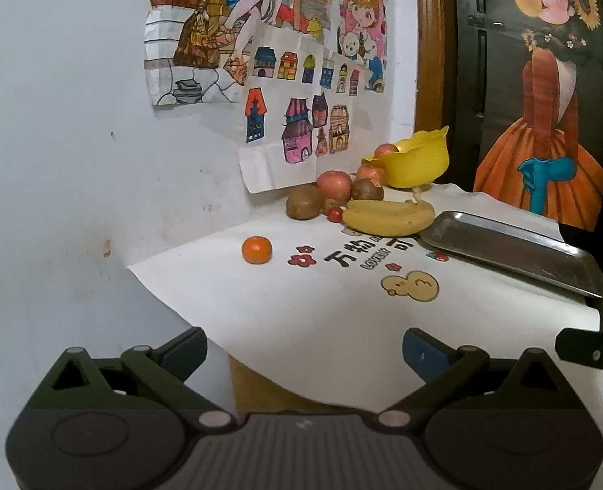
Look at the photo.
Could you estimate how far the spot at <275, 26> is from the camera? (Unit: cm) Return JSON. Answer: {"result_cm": 37.9}
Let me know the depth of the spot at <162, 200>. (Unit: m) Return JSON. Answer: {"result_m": 0.331}
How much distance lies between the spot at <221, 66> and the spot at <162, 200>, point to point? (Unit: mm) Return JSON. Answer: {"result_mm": 186}
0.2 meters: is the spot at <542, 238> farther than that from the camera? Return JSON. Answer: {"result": true}
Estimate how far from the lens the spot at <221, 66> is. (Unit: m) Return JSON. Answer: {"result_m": 0.335}
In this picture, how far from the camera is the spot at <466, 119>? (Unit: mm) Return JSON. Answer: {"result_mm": 874}
